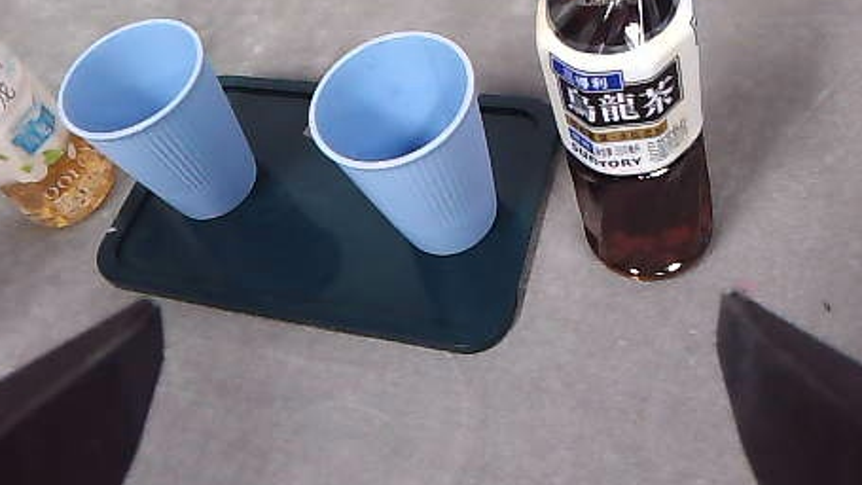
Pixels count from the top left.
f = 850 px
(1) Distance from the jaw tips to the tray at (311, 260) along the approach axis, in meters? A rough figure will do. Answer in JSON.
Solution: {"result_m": 0.32}
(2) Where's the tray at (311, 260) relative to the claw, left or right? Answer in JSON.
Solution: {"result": "left"}
